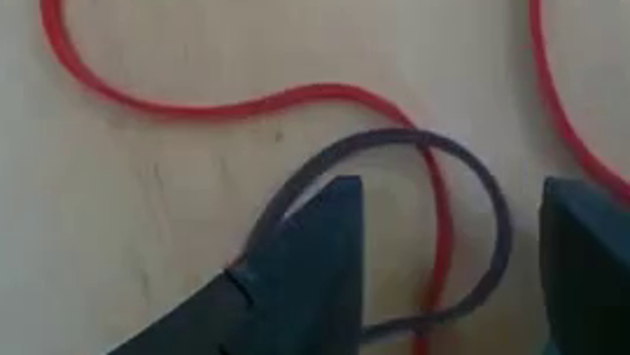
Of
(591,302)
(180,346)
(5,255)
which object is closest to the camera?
(180,346)

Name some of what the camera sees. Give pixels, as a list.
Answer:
- red band [444,244]

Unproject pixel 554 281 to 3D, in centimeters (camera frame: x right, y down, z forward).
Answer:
(3.2, 1.4, 10.0)

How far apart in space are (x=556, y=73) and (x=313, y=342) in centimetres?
6.1

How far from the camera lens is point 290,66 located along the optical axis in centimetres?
12.1

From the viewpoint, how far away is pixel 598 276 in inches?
3.32

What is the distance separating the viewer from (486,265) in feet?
0.360

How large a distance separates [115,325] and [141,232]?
1.5cm

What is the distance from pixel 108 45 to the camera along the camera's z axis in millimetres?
130

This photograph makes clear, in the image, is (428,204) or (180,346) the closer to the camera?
(180,346)

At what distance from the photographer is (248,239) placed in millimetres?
120

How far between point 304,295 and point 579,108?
0.187 ft

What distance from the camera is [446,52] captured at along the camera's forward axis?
114mm

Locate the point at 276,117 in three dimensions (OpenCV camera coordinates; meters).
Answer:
(-0.006, -0.010, 0.120)

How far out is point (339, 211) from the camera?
93 mm

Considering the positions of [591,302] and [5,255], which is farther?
[5,255]

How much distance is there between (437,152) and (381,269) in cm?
1.9

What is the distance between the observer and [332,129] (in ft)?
0.387
